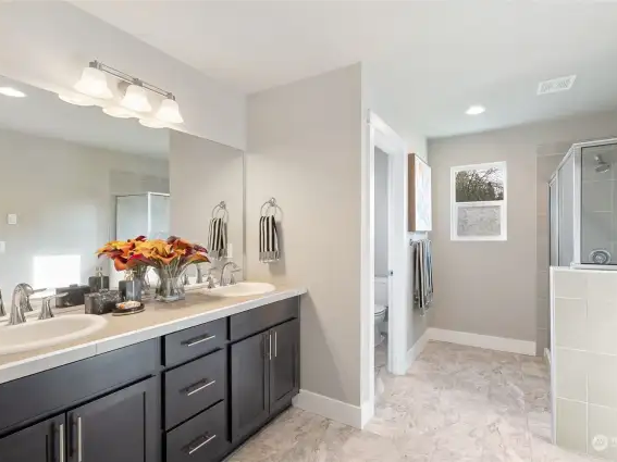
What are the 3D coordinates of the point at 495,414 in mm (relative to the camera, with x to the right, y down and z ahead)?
(1308, 1282, 2222)

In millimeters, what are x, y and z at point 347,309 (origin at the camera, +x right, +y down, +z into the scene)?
(267, 524, 2183)

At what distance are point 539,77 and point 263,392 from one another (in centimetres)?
285

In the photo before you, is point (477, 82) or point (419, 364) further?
point (419, 364)

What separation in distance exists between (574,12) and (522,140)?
77.4 inches

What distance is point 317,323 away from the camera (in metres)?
2.31

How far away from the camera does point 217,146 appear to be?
2.50 m

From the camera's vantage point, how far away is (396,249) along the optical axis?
2963 millimetres

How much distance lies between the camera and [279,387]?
85.0 inches

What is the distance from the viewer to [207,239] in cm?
250

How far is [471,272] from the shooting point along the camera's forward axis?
3618 mm

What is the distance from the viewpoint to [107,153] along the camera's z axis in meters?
1.92

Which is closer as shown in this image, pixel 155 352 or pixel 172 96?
pixel 155 352

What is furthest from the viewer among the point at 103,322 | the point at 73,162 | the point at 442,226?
the point at 442,226

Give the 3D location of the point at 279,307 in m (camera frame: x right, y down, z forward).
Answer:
(-0.19, 0.50, 2.17)

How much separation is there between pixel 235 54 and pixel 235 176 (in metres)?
0.89

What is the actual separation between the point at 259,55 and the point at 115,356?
1808 mm

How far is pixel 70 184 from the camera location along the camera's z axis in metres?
1.78

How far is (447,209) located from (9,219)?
3.72m

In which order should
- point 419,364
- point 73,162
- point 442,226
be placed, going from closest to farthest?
point 73,162, point 419,364, point 442,226

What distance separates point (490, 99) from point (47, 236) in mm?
3180

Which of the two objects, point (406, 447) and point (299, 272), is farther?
point (299, 272)

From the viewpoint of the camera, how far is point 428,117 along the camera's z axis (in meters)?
3.10
